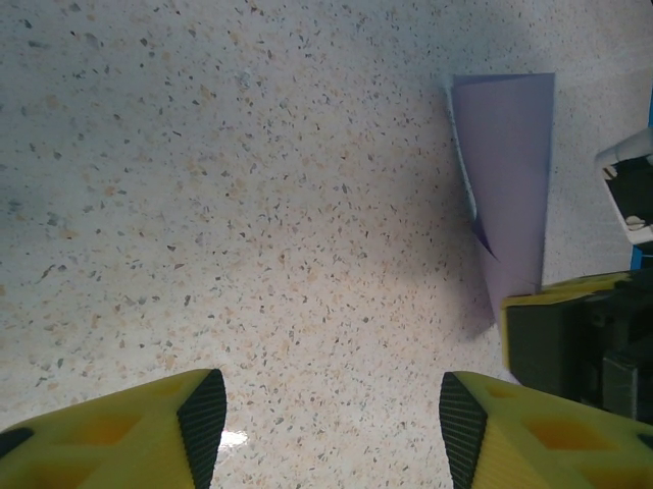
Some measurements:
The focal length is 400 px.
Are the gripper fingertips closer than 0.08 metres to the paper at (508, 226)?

No

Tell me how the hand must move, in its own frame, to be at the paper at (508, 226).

Right 0.101 metres, down 0.022 metres and forward 0.143 metres

